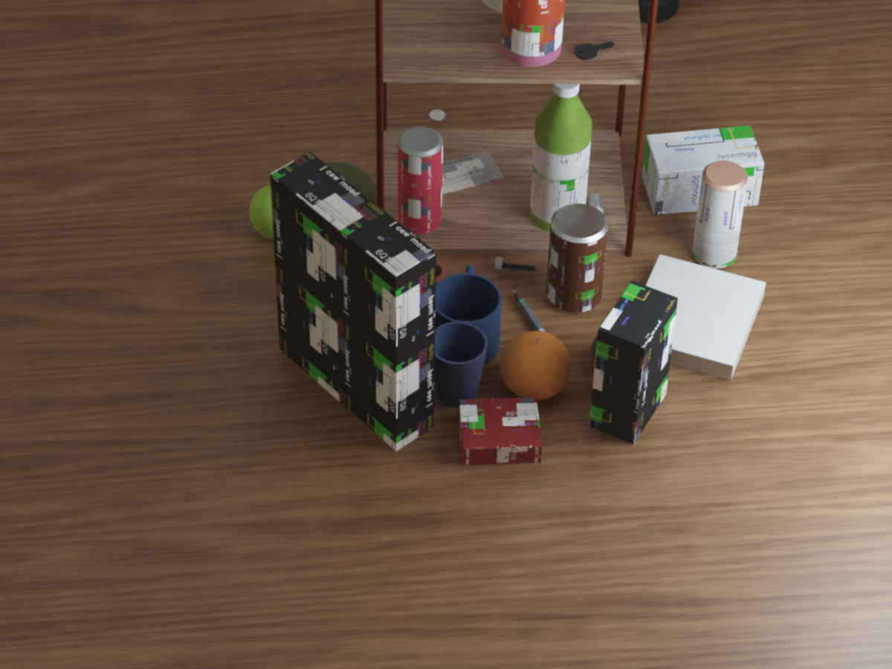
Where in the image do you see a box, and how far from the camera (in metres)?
(708,314), 2.645 metres

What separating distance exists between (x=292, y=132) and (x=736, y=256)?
587 millimetres

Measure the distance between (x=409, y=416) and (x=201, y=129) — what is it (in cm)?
59.0

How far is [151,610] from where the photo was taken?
2.37 metres

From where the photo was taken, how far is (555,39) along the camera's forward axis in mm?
2549

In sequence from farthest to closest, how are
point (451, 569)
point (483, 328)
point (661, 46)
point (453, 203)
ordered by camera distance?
point (661, 46), point (453, 203), point (483, 328), point (451, 569)

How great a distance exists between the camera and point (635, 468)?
8.247 ft

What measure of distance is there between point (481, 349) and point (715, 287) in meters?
0.31

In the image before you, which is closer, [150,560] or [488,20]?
[150,560]

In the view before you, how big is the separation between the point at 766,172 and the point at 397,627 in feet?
2.75

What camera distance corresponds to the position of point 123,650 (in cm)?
233.5

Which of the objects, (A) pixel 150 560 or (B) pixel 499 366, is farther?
(B) pixel 499 366

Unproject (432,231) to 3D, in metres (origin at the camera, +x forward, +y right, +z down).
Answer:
(2.754, -0.016, -0.124)

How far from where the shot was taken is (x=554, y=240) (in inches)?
102.70

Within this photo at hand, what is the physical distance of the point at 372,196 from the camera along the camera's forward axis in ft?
9.21

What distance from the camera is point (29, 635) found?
7.694 feet

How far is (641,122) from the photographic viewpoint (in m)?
2.59

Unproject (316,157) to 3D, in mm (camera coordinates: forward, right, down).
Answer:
(2450, -139, -190)
